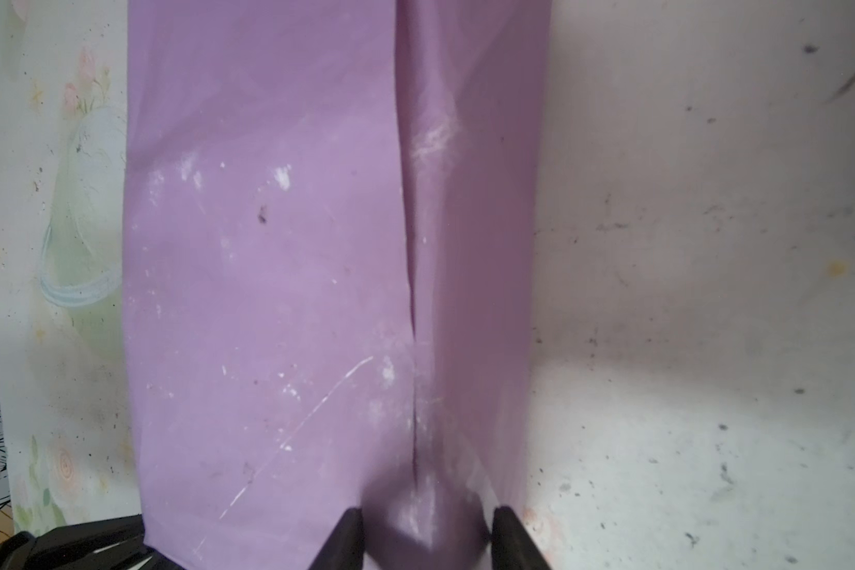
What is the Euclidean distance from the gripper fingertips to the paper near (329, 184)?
8.7 cm
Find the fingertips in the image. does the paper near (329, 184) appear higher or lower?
higher
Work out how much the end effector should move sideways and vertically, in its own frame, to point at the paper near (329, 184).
left 2.3 cm, up 7.9 cm
